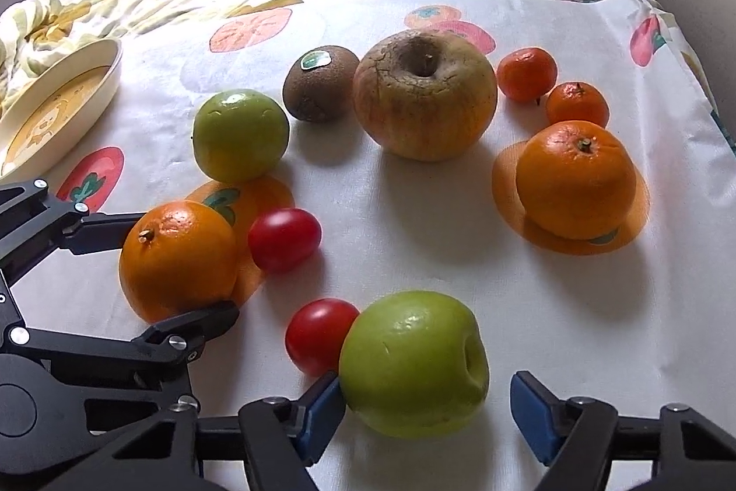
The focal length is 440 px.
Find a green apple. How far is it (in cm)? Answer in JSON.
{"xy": [413, 372], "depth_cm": 13.1}
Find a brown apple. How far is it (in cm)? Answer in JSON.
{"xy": [423, 87], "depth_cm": 18.7}
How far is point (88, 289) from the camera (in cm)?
20.7
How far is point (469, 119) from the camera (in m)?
0.197
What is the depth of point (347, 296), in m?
0.198
